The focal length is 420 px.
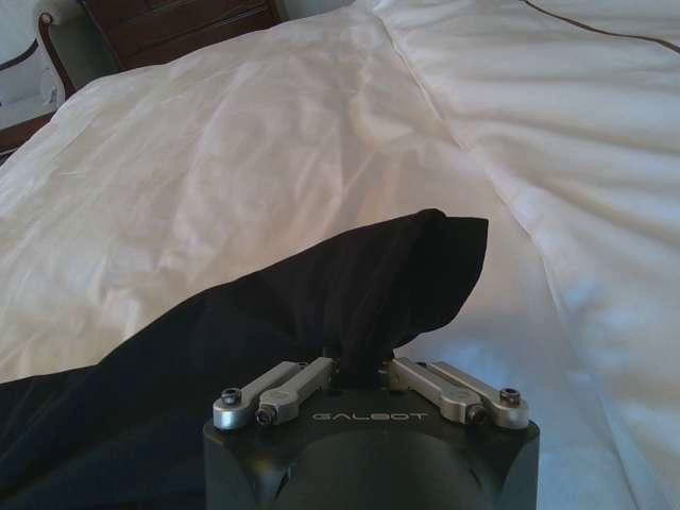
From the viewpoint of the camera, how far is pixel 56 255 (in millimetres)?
591

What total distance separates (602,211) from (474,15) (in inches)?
17.70

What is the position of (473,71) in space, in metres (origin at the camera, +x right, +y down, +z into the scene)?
(0.163, -0.220, 0.489)

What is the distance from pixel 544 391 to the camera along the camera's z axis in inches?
10.00

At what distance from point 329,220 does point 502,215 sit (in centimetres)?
18.0

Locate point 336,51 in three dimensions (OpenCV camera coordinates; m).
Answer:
(0.002, -0.451, 0.906)

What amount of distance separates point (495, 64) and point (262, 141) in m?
0.354

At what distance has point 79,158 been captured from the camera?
0.866 meters

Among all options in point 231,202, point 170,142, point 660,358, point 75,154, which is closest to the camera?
point 660,358

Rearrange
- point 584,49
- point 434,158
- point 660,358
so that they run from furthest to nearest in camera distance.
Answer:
point 434,158
point 584,49
point 660,358

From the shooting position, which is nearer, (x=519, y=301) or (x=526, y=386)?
(x=526, y=386)

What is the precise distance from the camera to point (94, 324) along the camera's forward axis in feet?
1.532

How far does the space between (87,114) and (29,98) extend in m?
2.680

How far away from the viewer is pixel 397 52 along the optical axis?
768 mm

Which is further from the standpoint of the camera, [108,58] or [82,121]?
[108,58]

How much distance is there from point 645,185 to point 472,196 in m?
0.171

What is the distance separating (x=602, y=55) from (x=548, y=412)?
0.328 m

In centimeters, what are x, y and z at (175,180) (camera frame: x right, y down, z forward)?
(-25.3, -12.3, 65.7)

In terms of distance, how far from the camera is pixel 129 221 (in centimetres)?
60.4

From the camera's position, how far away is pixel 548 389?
0.254 m

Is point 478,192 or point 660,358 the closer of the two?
point 660,358

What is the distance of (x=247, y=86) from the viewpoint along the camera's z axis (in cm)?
87.1

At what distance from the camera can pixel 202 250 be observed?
0.511 metres
